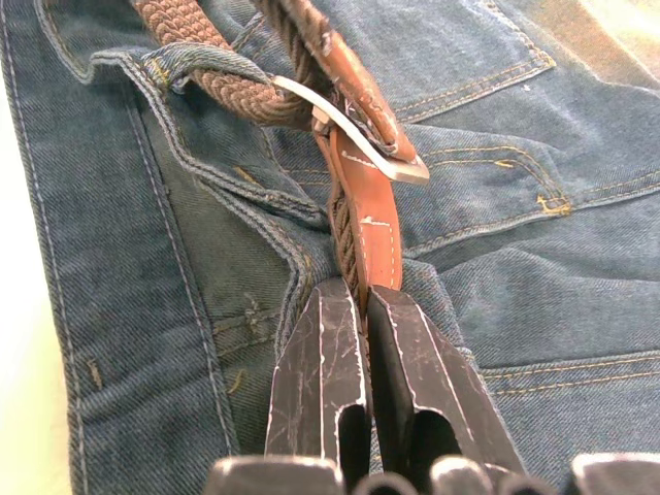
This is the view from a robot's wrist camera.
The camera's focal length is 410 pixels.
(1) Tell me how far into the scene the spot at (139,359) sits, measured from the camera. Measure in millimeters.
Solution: 125 millimeters.
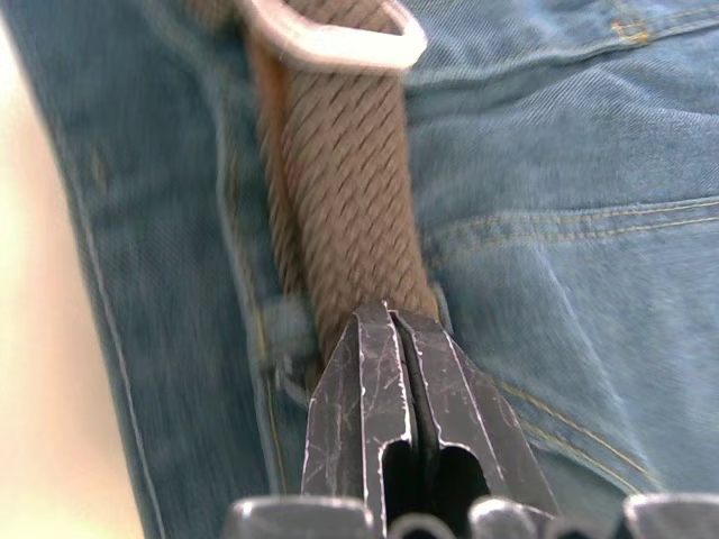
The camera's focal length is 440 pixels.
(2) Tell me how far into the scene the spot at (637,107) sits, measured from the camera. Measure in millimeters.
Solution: 164 millimeters.
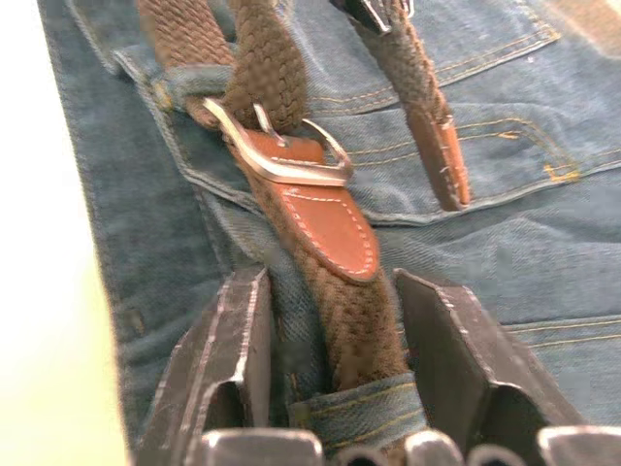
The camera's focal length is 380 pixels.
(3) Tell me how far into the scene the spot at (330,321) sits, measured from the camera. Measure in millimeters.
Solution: 98 millimeters.
